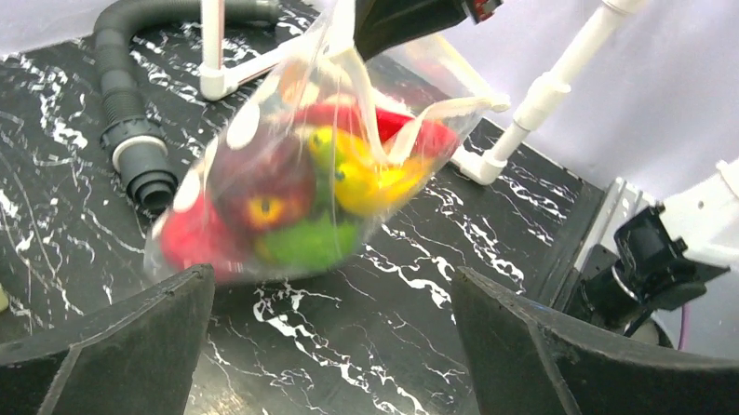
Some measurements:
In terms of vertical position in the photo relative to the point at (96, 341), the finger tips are further up.
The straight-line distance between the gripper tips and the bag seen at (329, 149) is 9.9 cm.
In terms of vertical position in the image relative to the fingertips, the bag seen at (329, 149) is further up.
